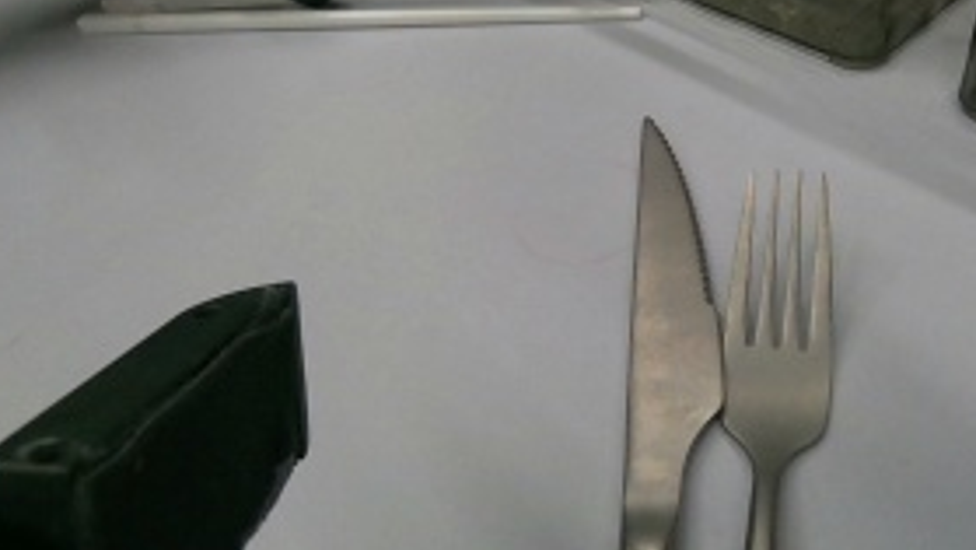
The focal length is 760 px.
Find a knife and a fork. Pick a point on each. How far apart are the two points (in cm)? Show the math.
Knife: pixel (673, 394), depth ≈ 16.4 cm
Fork: pixel (778, 355), depth ≈ 16.7 cm
Difference in the image plane ≈ 2.5 cm
Depth difference = 16.7 - 16.4 = 0.3 cm
Total distance = √(difference in the image plane² + depth difference²) = √(2.5² + 0.3²) = 2.5 cm
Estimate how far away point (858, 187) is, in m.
0.196
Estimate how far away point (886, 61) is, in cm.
22.7
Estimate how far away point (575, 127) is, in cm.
23.1
